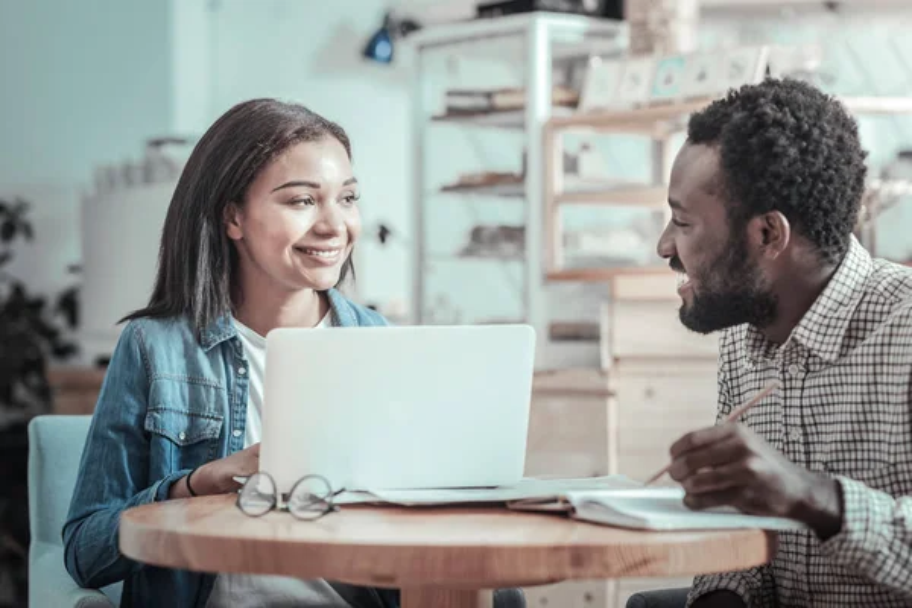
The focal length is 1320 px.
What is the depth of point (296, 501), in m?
1.451
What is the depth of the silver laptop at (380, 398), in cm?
148.6
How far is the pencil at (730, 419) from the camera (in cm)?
141.1
